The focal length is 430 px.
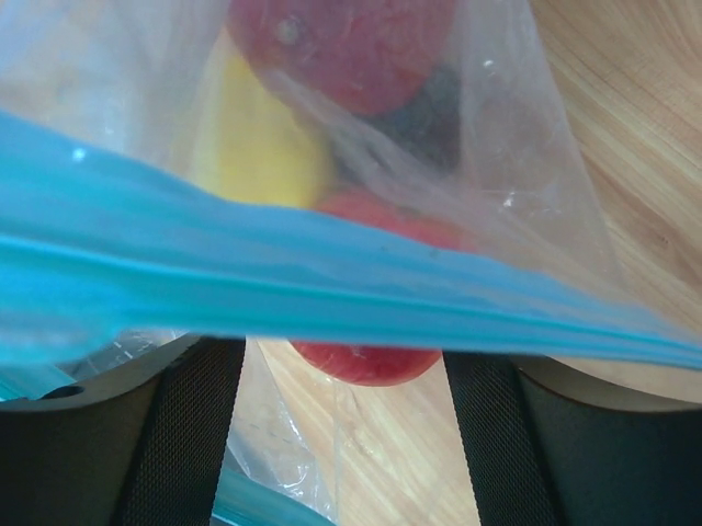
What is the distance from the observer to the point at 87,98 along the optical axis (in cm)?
26.5

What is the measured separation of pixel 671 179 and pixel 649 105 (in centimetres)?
3.4

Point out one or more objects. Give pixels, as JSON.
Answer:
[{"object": "teal zip strip", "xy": [329, 274]}]

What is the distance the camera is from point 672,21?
0.18 metres

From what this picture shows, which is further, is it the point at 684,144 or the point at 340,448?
the point at 340,448

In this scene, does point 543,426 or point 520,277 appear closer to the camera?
point 543,426

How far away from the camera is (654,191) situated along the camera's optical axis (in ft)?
0.62

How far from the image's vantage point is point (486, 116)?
0.686ft

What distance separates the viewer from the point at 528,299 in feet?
0.71

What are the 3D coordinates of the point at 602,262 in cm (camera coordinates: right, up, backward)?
(12.2, -0.1, -20.1)

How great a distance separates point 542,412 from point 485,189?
0.16 meters

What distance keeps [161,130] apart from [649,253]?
0.27 m

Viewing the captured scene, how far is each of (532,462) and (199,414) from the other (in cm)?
7.5

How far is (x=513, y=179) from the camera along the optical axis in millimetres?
209

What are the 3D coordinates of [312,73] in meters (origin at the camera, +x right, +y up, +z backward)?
(-0.018, 0.099, -0.223)

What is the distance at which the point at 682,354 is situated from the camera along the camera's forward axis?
0.638 ft

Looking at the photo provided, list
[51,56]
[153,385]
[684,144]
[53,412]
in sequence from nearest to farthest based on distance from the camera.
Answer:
[53,412] < [153,385] < [684,144] < [51,56]

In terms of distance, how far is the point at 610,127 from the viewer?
0.19 metres
